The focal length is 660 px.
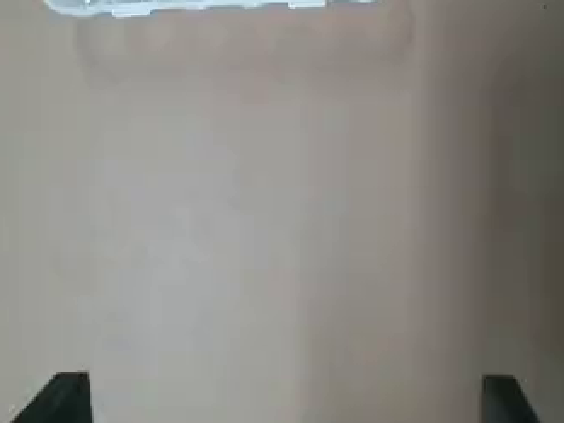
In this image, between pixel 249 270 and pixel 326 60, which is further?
pixel 249 270

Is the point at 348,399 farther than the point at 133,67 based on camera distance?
Yes

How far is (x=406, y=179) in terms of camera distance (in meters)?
0.61

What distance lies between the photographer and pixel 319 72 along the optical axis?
1.965 ft

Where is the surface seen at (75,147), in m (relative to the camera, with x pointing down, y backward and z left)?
(-0.061, -0.629, 0.192)

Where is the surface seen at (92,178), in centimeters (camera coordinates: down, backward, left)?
(-3.2, -63.3, 17.7)

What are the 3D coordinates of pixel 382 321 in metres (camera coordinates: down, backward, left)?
(0.104, -0.634, -0.096)

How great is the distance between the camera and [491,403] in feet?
0.42

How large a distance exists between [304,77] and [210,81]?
0.09 metres

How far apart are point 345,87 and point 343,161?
6.8 centimetres

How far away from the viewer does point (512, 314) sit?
62.3 cm

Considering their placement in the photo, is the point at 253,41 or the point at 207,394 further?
the point at 207,394

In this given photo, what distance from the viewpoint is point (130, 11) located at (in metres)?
0.58

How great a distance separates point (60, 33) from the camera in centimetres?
61.0

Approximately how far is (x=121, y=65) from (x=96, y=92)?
0.04 metres

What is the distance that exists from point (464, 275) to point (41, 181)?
408 mm

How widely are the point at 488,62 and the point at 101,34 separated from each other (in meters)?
0.35

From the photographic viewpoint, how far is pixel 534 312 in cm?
62.1

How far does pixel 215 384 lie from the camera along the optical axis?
2.163ft

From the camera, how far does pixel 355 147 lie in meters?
0.61

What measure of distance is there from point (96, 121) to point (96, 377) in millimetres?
249
